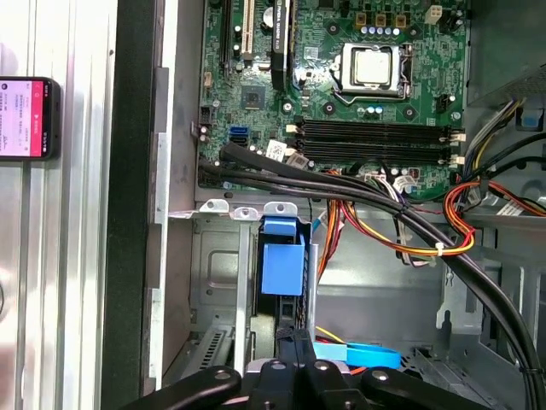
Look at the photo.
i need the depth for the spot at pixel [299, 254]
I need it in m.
0.175 m.
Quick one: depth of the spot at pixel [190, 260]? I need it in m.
0.328 m.
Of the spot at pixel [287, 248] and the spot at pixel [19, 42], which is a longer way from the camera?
The spot at pixel [19, 42].
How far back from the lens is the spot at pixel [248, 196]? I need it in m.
0.325 m.
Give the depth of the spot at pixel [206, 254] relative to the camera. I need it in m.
0.332 m.
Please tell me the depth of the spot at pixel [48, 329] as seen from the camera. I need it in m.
0.338 m.
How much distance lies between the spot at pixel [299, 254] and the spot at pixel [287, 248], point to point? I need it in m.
0.007 m.
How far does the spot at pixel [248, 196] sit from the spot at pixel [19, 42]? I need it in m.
0.279 m.
